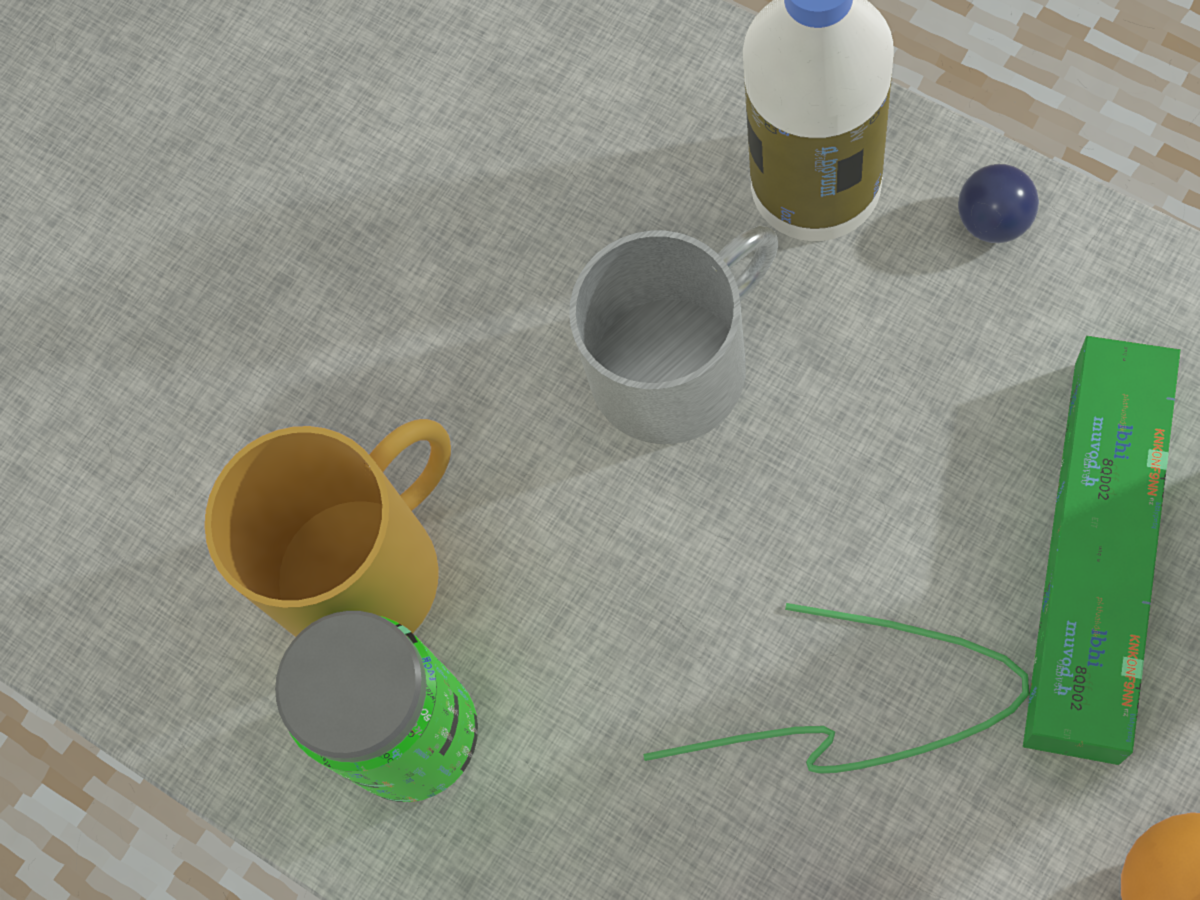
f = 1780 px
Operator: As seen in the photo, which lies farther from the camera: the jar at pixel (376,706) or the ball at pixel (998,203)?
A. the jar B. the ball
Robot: B
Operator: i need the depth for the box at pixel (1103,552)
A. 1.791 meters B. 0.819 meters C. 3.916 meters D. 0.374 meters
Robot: B
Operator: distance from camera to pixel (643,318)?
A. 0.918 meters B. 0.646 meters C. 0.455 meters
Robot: A
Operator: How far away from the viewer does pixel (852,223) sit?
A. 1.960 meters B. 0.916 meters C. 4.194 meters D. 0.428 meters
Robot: B
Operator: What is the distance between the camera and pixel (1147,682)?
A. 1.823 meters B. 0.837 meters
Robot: B
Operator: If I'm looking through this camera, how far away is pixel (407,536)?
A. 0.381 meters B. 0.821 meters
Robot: B
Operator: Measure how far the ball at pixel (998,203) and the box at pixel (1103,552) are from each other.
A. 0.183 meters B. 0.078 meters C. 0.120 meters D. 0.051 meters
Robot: A
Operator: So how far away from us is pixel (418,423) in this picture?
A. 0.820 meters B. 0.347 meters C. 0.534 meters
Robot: A
